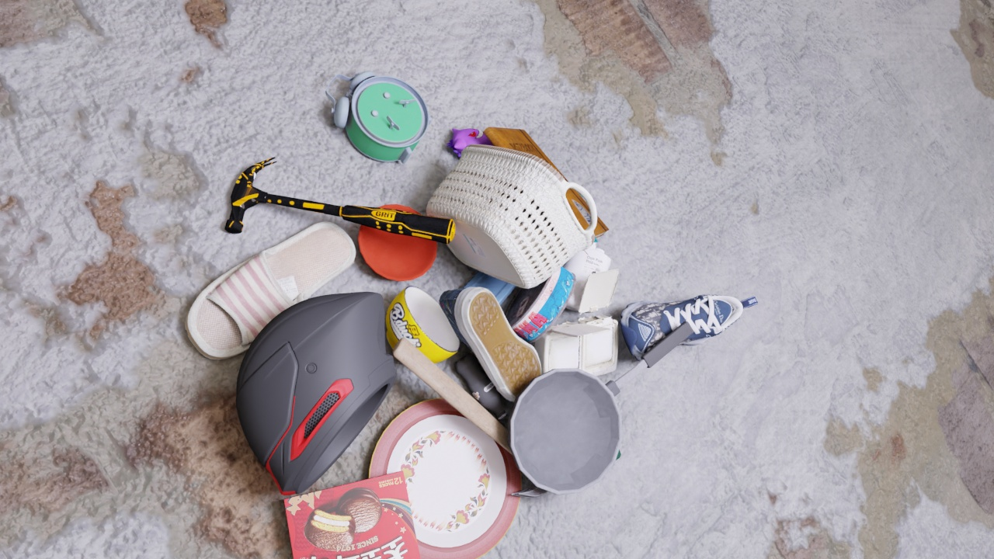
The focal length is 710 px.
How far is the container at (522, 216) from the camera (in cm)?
105.2
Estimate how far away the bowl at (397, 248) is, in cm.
107.6
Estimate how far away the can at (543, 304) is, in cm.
109.7
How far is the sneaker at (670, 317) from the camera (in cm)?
118.1
